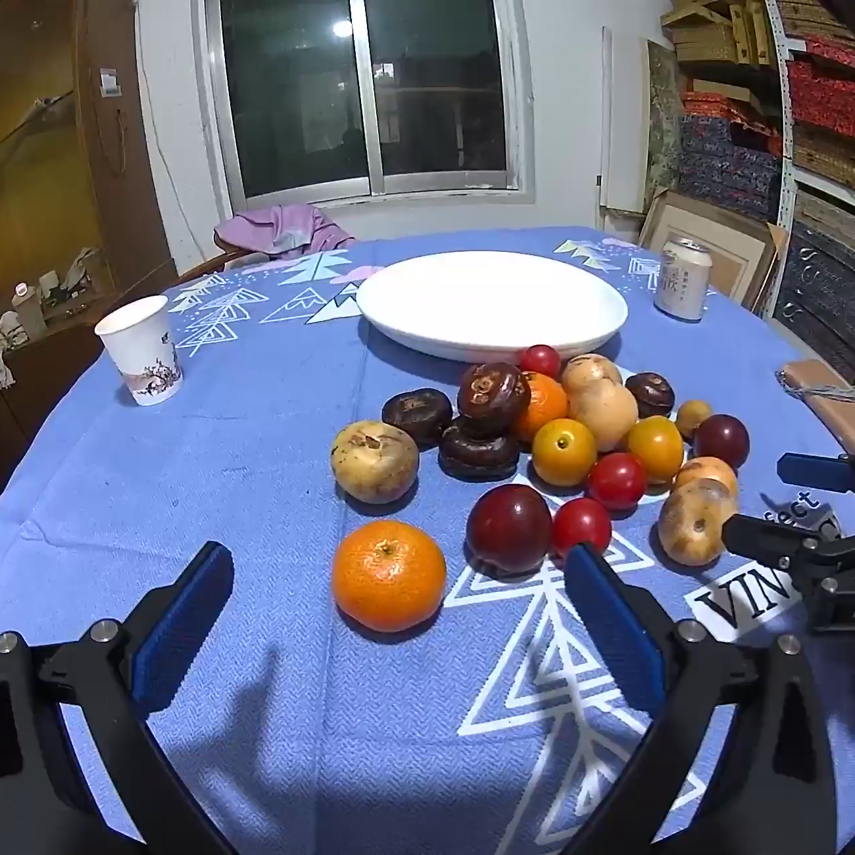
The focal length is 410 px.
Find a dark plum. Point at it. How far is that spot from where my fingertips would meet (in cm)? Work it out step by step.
Where the fingertips would meet: pixel (397, 539), depth ≈ 13.1 cm
Dark plum: pixel (508, 528), depth ≈ 16.2 cm
Ahead = object depth − fingertip depth = 16.2 − 13.1 = 3.1 cm
Right of the fingertips ≈ 4.6 cm
Down from the fingertips ≈ 0.5 cm
Total distance = √(ahead² + right² + down²) = √(3.1² + 4.6² + 0.5²) = 5.6 cm
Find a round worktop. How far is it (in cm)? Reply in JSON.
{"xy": [246, 461], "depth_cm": 25.1}
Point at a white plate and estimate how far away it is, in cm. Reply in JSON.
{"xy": [493, 303], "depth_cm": 39.4}
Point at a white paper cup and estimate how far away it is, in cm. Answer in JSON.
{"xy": [141, 349], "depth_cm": 28.6}
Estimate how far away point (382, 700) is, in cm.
13.5
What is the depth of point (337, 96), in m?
1.089
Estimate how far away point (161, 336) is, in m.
0.298
